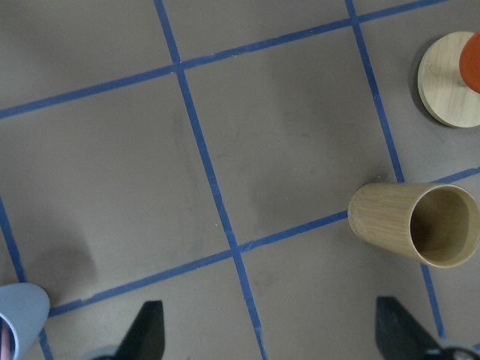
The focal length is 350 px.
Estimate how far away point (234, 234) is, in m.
0.432
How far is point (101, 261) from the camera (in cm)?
41.2
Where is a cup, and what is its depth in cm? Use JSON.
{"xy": [427, 223], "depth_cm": 40.6}
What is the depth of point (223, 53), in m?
0.428
